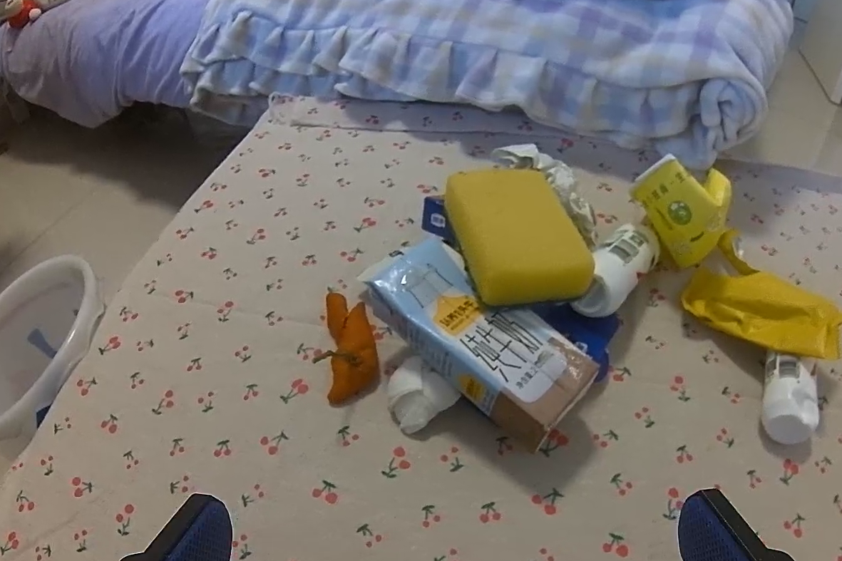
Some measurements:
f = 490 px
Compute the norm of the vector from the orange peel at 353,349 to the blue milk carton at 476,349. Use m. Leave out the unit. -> 0.082
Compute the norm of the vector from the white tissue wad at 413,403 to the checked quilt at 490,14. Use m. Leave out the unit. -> 0.365
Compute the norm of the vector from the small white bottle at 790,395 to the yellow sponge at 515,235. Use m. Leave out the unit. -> 0.196
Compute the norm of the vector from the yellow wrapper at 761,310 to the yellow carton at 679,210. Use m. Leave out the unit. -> 0.091
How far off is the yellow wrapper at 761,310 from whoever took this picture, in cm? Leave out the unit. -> 29.2
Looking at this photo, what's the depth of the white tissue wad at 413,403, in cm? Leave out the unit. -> 26.2
